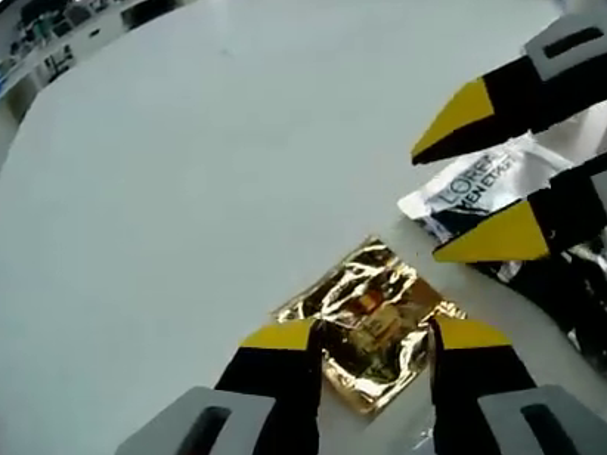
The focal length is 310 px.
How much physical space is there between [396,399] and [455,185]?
119 mm

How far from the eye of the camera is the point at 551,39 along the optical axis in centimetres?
7.5

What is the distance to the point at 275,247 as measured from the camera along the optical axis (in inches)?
6.49

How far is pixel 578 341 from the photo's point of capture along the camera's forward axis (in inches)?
3.74

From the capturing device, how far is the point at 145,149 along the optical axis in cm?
24.7

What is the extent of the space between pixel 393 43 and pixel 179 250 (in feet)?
0.976

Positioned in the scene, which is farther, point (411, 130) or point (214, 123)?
point (214, 123)

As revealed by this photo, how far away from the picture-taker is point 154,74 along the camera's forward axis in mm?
360

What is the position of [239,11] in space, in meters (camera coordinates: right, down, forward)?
(-0.145, -0.405, 0.491)

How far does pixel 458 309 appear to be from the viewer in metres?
0.125

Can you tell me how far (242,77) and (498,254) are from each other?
28.7 centimetres

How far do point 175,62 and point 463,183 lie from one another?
0.401 meters

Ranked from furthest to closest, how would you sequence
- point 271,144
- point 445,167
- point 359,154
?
point 271,144
point 359,154
point 445,167

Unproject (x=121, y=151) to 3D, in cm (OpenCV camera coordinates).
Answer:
(-17.7, -6.4, 25.5)

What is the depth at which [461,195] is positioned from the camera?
155 mm

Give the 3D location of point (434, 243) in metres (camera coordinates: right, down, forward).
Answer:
(0.065, 0.009, 0.147)

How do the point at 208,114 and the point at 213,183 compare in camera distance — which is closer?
the point at 213,183

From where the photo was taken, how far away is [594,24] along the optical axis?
5.8 centimetres

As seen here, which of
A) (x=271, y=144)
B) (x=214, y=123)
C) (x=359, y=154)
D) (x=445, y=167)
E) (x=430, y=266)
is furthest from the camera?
(x=214, y=123)

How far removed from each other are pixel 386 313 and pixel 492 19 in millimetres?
462

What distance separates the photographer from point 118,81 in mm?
384

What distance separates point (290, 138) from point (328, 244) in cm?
9.3

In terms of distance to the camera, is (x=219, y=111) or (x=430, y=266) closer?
(x=430, y=266)
